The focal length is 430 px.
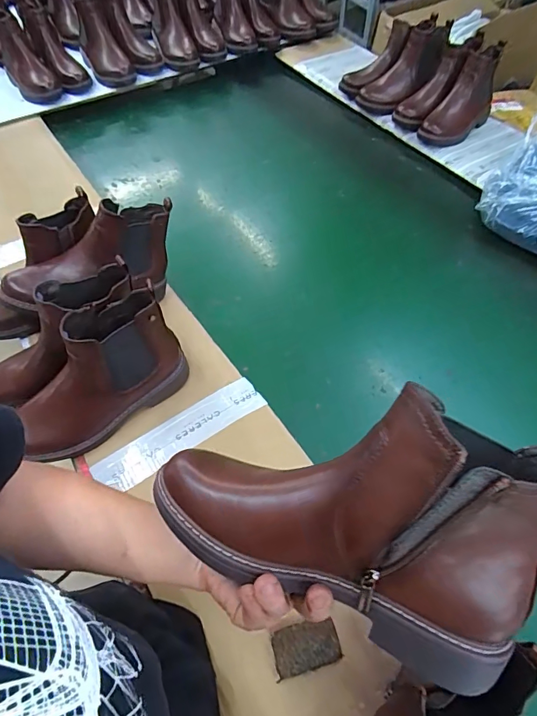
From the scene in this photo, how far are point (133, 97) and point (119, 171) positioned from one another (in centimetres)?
28.7

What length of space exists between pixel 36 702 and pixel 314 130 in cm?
119.0

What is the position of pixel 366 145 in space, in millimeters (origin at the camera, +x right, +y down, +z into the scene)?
(241, -521, 1043)

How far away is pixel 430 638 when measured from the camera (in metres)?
0.268

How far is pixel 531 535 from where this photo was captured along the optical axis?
24.9cm

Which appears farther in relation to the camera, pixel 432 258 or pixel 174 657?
pixel 432 258

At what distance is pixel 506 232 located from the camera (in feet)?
2.745

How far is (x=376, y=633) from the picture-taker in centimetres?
28.5

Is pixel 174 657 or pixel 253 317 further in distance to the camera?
pixel 253 317

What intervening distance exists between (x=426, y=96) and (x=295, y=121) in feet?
1.060

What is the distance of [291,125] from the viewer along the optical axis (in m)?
1.096

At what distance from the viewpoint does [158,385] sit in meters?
0.604

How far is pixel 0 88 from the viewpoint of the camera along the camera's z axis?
1203mm

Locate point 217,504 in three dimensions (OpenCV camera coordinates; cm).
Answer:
(-3.7, 10.5, 30.6)

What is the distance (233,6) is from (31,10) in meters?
0.522

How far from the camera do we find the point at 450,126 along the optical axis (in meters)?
1.005

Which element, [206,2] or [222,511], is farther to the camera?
[206,2]

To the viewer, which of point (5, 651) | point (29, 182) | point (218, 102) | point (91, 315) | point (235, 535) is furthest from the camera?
point (218, 102)

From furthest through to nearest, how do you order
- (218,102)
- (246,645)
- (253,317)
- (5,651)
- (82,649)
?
(218,102)
(253,317)
(246,645)
(82,649)
(5,651)

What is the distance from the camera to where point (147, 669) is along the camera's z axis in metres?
0.272

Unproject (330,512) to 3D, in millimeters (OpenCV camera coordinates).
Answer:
(41, 101, 279)

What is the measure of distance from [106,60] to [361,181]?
2.426 feet

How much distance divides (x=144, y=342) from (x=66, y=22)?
1.247 m
